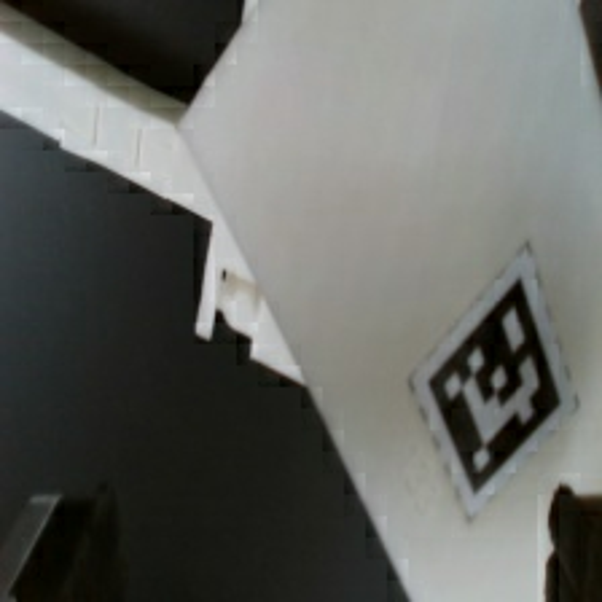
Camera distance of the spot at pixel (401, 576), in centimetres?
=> 9.7 cm.
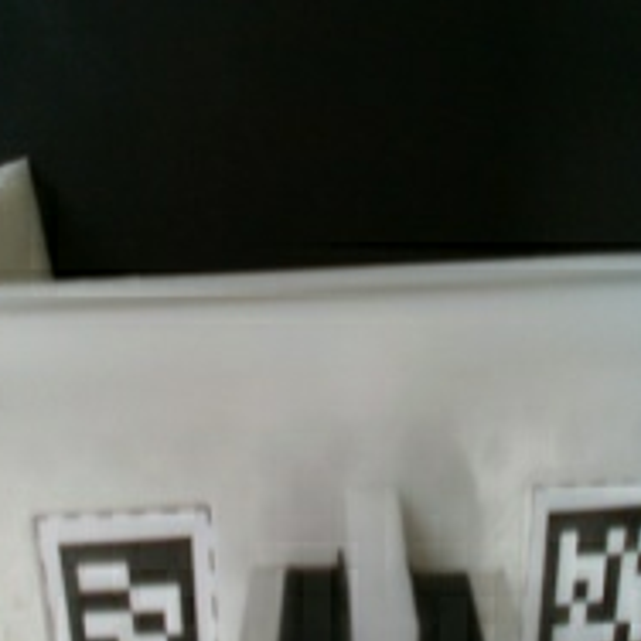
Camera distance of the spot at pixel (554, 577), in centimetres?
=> 11.4 cm.
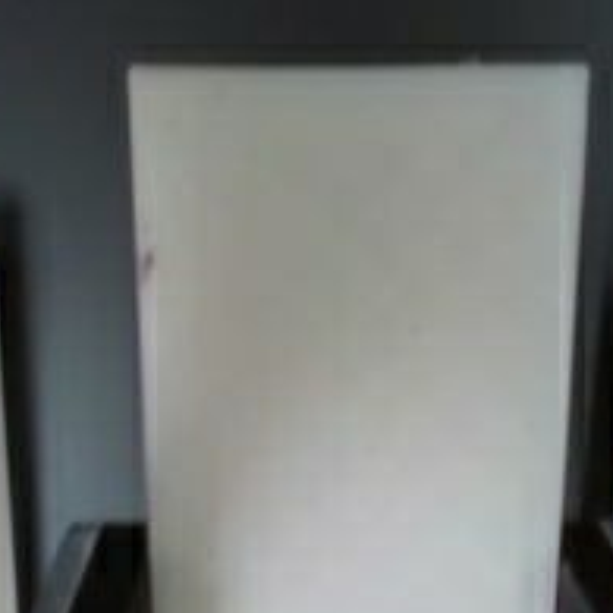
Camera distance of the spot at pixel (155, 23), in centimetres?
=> 25.3 cm.
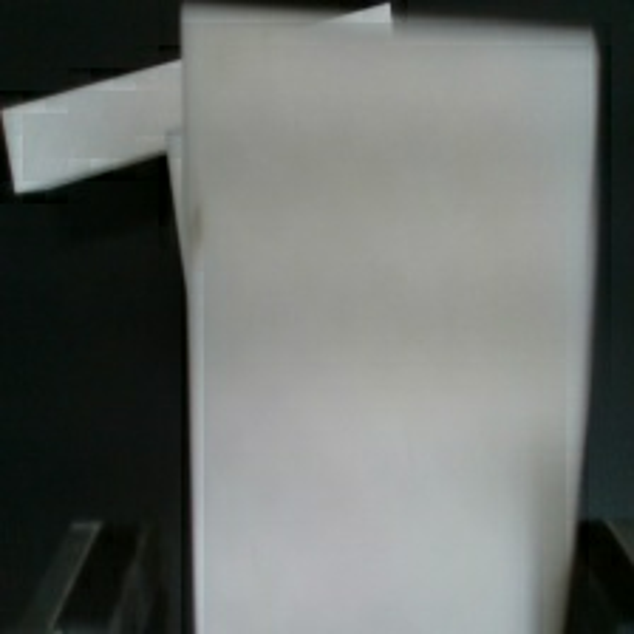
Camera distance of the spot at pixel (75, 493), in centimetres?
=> 24.0 cm.
